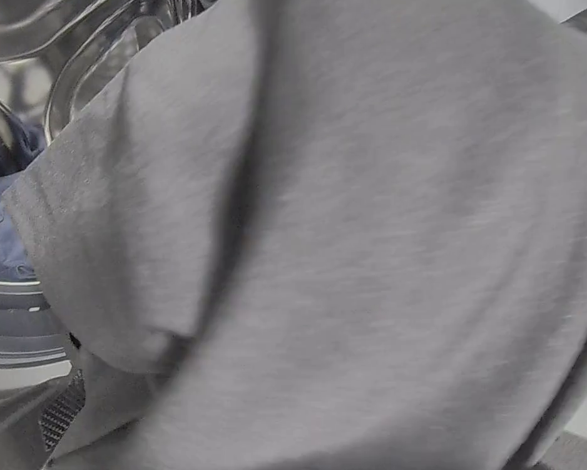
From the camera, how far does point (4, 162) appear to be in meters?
0.317

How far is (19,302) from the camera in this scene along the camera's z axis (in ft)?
0.720

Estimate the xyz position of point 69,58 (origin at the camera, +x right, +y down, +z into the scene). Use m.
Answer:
(-0.278, -0.226, 0.313)

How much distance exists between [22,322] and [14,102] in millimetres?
281

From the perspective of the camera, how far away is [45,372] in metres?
0.215

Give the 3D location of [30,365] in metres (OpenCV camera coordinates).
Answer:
(-0.202, 0.109, 0.196)

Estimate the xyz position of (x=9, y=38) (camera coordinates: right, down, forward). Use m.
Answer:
(-0.318, -0.228, 0.242)

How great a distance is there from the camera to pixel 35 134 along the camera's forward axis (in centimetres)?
32.7

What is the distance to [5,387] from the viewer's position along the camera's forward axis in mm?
188

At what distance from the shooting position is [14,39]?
247mm

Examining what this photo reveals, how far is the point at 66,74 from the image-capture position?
0.319 metres

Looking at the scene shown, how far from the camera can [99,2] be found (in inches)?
12.30

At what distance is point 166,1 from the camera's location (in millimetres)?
382

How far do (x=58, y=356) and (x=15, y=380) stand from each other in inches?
1.70
